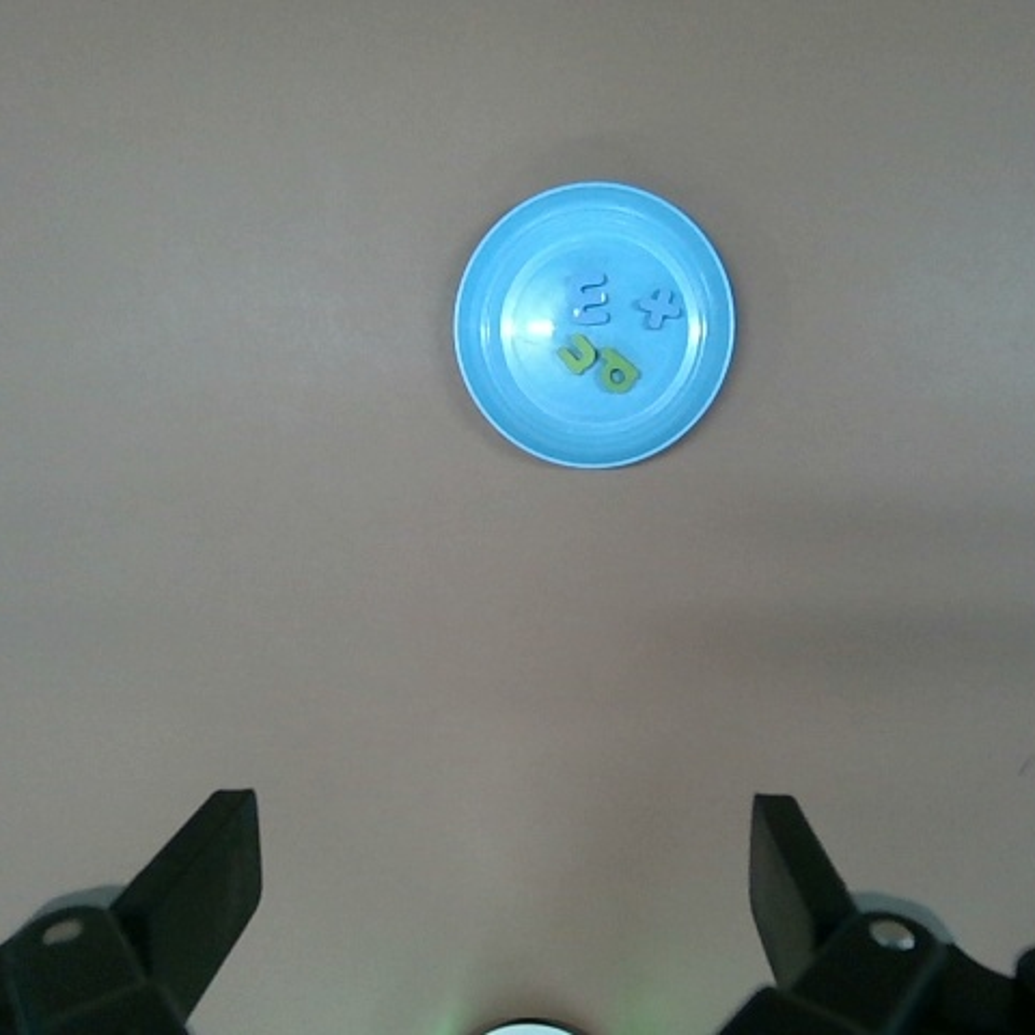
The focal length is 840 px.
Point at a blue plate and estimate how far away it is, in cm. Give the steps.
Position in the image: (596, 313)
Opposite edges: (594, 184), (594, 466)
Span in pixels = 466 − 184 = 282 px
True span ≈ 19.8 cm
Depth = focal length × true span / span in pixels = 840 × 19.8 / 282 = 59.0 cm
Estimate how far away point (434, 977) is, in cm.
70.7
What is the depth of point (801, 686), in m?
0.649
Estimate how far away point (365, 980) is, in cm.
71.0
